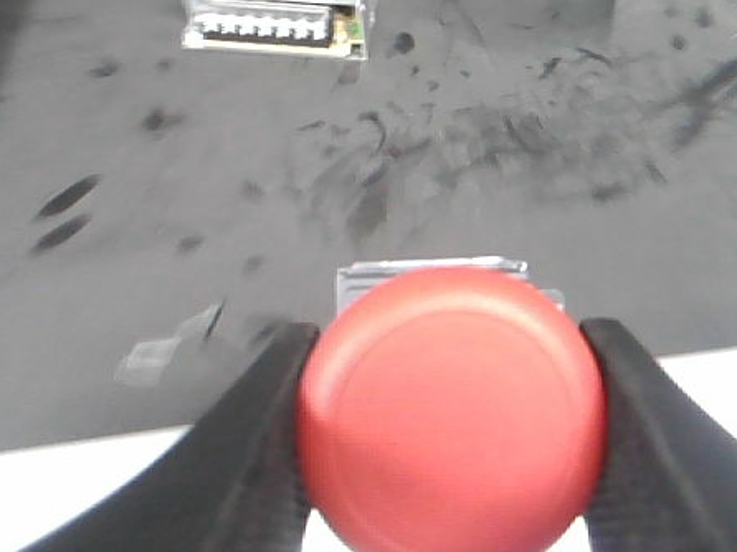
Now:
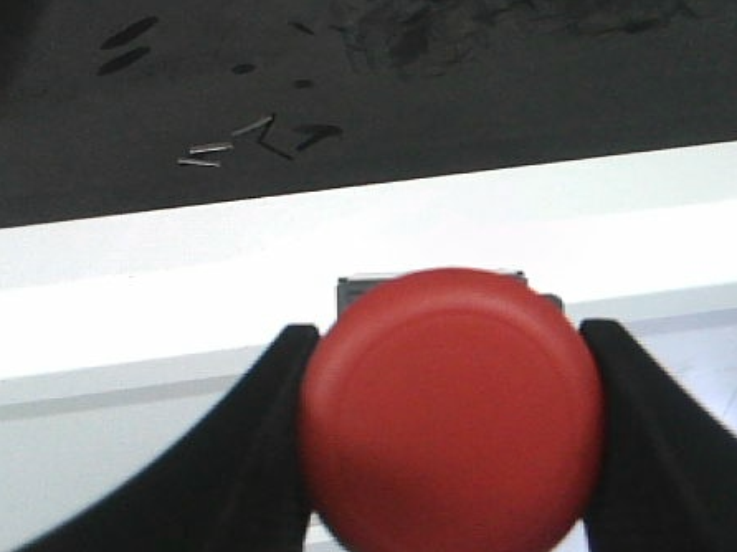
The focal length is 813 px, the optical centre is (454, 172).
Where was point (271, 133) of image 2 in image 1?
[221, 323]
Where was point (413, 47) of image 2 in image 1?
[371, 216]
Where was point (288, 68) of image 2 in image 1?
[237, 244]
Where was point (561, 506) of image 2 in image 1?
moved
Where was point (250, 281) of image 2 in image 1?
hidden
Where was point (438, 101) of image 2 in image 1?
hidden
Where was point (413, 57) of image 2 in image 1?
[371, 229]
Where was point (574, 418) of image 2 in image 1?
moved
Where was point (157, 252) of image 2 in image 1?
hidden
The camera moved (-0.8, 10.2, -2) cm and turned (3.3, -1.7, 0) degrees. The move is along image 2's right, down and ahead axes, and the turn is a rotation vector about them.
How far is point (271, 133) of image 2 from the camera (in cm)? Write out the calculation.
Same point in image 1: (221, 323)
Lens distortion: small
Corrected for the turn = (221, 323) rotated by (-3.3, 1.7, 0) degrees = (244, 371)
Disparity in y = 371 - 133 = 238 px
Pixels from centre = 371 - 172 = 199 px
Depth = (focal length * move down - pixels from centre * move ahead) / disparity = (813 * 10.2 - 199 * (-2)) / 238 = (8292.6 - (-398)) / 238 = 8690.6 / 238 = 36.5 cm
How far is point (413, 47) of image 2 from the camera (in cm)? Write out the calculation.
Same point in image 1: (371, 216)
Lens distortion: small
Corrected for the turn = (371, 216) rotated by (-3.3, 1.7, 0) degrees = (395, 263)
Disparity in y = 263 - 47 = 216 px
Pixels from centre = 263 - 172 = 91 px
Depth = (focal length * move down - pixels from centre * move ahead) / disparity = (813 * 10.2 - 91 * (-2)) / 216 = (8292.6 - (-182)) / 216 = 8474.6 / 216 = 39.2 cm
